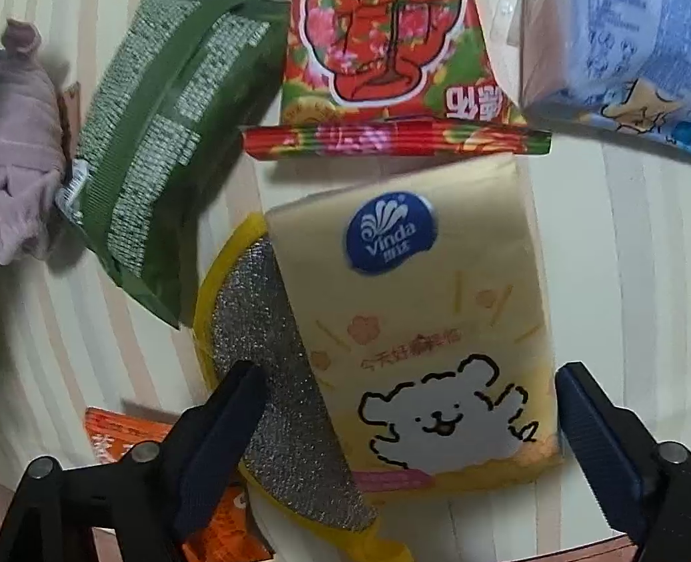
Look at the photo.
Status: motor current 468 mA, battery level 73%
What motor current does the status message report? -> The reported motor current is 468 mA.
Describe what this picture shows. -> A gripper's two dark fingers are on either side of a pack with a cartoon dog and a silvery item with yellow edging, with several colourful packets lying around them.
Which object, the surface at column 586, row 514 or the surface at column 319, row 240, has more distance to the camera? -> surface at column 586, row 514
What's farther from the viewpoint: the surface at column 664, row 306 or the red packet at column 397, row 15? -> surface at column 664, row 306
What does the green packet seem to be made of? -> It seems to be made of thin plastic film.
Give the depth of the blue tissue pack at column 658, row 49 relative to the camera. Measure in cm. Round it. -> 7
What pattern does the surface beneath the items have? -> It has a pattern of pale stripes.
